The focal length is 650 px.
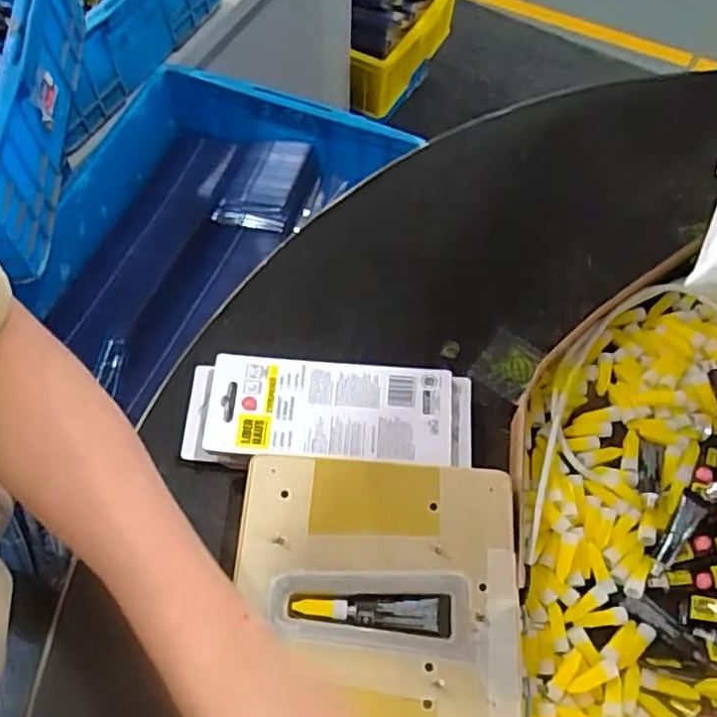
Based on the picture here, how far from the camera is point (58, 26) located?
0.658m

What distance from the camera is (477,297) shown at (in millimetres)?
503

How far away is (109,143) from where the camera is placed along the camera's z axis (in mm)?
798

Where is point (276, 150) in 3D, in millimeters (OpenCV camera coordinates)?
(-104, -258, 834)

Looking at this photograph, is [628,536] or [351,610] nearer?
[351,610]

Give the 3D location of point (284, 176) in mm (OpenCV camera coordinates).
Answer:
(-92, -220, 811)

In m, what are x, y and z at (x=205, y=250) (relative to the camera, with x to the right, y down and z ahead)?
(-0.188, -0.130, 0.802)

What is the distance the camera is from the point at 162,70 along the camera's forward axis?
835 millimetres

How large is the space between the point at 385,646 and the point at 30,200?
0.457 meters

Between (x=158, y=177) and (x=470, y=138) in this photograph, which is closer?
(x=470, y=138)

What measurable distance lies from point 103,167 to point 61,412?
59.0 cm

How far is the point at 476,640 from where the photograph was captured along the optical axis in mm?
355

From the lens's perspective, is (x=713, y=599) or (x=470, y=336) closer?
(x=713, y=599)

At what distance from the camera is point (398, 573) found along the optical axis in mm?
370

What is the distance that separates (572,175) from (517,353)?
6.29 inches

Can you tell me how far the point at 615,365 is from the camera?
47.8cm

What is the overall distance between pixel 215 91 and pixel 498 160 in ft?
1.444

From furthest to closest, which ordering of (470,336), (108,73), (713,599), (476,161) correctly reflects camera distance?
(108,73)
(476,161)
(470,336)
(713,599)

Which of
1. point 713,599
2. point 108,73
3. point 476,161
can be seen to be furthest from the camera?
point 108,73

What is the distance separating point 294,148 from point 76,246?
29.3cm

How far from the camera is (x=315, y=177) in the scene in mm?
810

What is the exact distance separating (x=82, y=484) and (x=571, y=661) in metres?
0.294

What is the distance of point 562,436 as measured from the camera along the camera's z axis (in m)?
0.446
